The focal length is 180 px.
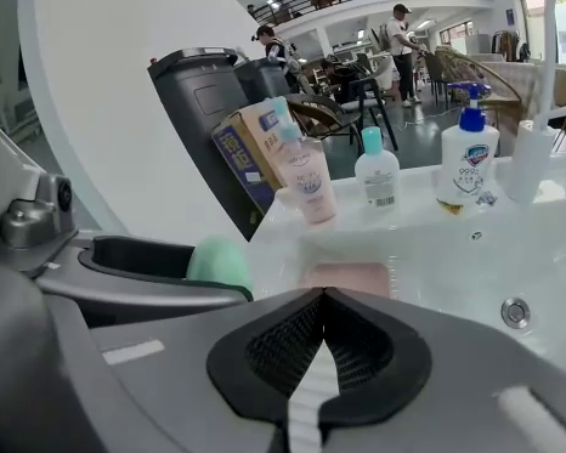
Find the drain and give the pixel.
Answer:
[515, 313]

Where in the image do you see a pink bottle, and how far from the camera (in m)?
(309, 183), 0.255 m

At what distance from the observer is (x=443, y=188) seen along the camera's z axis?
0.20m

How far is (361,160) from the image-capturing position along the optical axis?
0.726 ft

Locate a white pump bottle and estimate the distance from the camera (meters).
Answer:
[467,165], 0.148 meters

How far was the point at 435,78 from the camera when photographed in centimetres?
153.8

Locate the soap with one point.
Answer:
[220, 258]

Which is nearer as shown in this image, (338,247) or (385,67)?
(338,247)

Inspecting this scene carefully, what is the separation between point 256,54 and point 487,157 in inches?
141.89

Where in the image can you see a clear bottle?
(378, 174)

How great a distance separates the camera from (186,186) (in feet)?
1.54

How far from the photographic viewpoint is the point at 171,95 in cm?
60.6

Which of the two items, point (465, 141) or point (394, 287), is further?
point (394, 287)

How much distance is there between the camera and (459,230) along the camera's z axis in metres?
0.19

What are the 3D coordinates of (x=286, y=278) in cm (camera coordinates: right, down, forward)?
(0.3, 7.8, 27.7)

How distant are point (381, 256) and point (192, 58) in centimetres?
98.8

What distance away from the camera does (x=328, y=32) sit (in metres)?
3.26

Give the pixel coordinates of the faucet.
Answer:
(553, 26)

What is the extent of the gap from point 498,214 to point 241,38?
3510mm

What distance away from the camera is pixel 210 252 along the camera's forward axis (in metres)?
0.14

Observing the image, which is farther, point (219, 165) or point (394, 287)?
point (219, 165)

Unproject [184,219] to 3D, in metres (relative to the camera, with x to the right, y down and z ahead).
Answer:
(-0.251, -0.013, 0.461)

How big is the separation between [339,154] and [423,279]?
1.71 metres
